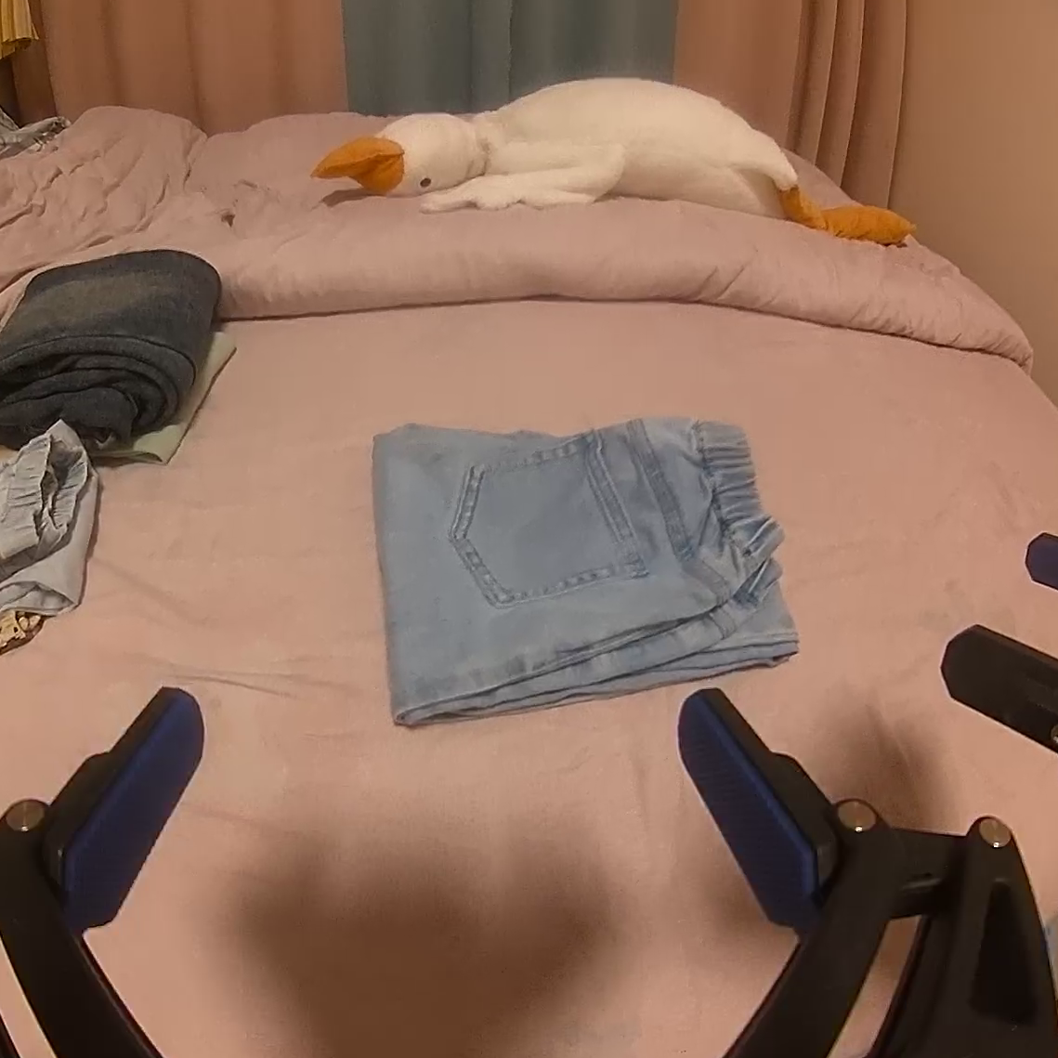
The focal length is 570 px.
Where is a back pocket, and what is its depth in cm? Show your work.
Location: (541, 526)
Opposite edges: (456, 550), (620, 502)
Span in the image = √((620 − 456)² + (550 − 502)²) = 171 px
Actual span ≈ 9.5 cm
Distance from the camera = focal length × actual span ÷ span in the image = 570 × 9.5 ÷ 171 = 31.7 cm
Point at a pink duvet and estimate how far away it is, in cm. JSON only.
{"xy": [504, 920], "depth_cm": 19.4}
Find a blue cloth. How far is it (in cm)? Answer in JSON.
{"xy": [608, 559], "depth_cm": 29.5}
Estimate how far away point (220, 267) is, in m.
0.497
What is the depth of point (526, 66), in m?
0.901
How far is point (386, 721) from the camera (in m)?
0.261
